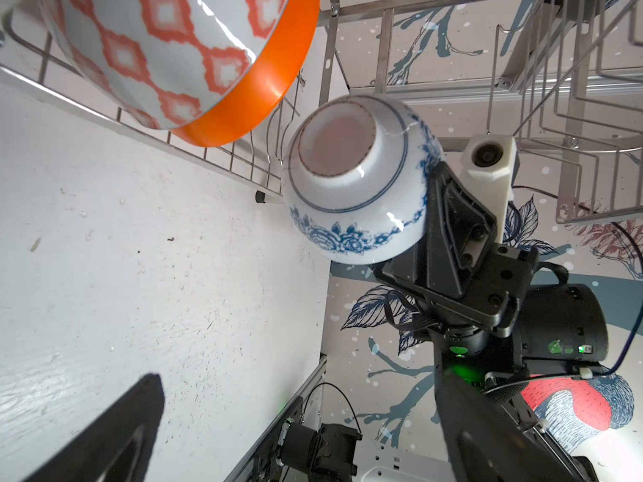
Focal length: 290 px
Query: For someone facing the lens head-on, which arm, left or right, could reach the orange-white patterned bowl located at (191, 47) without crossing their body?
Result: right
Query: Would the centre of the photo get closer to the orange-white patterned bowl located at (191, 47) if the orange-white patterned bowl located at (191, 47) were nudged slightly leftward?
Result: no
